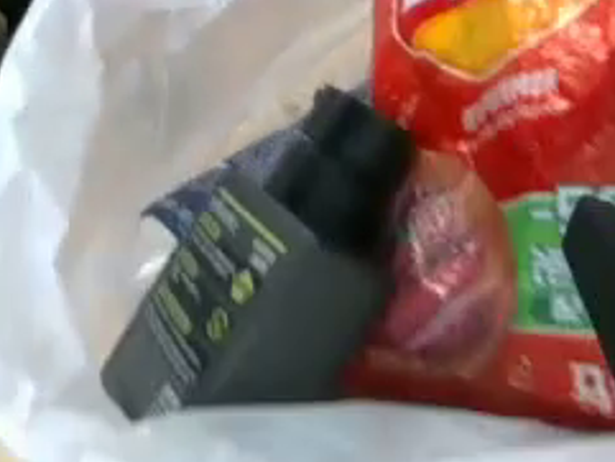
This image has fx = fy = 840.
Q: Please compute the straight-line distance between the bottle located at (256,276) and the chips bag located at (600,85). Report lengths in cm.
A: Somewhere around 9 cm.
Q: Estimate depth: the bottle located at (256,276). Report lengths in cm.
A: It's 21 cm away.
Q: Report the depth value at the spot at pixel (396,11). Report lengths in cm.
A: Depth: 26 cm.
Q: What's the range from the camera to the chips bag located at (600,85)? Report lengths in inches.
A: It's 8 in away.
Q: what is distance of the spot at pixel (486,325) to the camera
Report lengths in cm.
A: That's 21 cm.
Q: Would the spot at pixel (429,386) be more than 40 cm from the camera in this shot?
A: no
